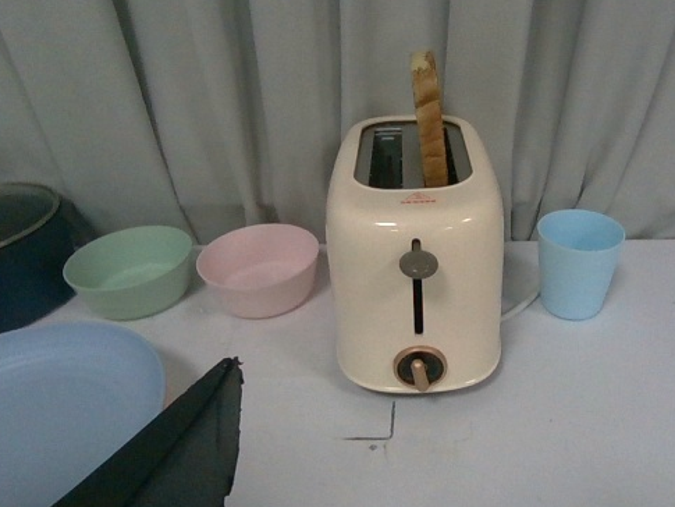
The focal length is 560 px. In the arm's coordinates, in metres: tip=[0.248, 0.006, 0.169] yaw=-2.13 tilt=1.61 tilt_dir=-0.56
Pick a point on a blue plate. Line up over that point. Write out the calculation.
Blue plate: at (39, 411)
Where the gripper would land: below the image
Gap right in the image ~ -0.293 m
Gap up in the image ~ 0.229 m
Image right, in the arm's axes = (cos(yaw), sin(yaw)) = (cos(-2.13), sin(-2.13)) = (-0.531, -0.848)
Image up, in the arm's axes = (-sin(yaw), cos(yaw)) = (0.848, -0.531)
Move = gap right * image right + gap up * image up = -0.293 * (-0.531, -0.848) + 0.229 * (0.848, -0.531) = (0.350, 0.127) m
Target = tip + move = (0.248, 0.006) + (0.350, 0.127) = (0.598, 0.133) m
Distance to move = sqrt(0.350**2 + 0.127**2) = 0.372 m
Lined up already (within 0.02 m)? 0.372 >= 0.02, so no
